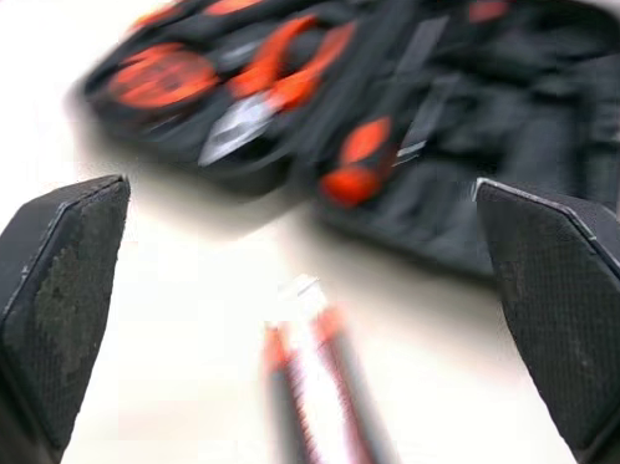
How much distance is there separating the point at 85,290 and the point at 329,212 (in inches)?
6.55

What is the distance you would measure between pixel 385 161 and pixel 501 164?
0.07m

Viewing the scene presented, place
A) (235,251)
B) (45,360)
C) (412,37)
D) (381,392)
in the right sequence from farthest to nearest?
(412,37) → (235,251) → (381,392) → (45,360)

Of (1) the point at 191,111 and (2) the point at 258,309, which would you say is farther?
(1) the point at 191,111

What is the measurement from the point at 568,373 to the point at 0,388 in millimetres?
78

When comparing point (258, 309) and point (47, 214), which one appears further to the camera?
point (258, 309)

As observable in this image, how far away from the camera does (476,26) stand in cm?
33.4

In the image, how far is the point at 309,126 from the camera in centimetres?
26.9

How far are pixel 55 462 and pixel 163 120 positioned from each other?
9.22 inches

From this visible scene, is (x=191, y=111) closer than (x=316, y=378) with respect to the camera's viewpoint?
No

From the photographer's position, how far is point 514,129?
290 millimetres

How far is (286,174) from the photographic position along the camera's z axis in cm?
26.6

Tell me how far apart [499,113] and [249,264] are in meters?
0.17

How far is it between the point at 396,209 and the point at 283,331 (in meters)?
0.08

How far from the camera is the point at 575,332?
7.2 centimetres

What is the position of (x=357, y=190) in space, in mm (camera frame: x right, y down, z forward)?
(23, -21, 246)

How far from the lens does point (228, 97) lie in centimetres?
29.1

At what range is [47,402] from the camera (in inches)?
2.49

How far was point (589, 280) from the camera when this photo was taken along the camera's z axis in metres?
0.07

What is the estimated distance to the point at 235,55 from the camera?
31.5cm

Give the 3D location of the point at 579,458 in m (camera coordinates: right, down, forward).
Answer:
(0.039, 0.033, 0.073)

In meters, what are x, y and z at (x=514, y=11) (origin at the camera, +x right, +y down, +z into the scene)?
(0.146, -0.157, 0.351)

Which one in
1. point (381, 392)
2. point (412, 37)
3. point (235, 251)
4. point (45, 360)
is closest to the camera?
point (45, 360)
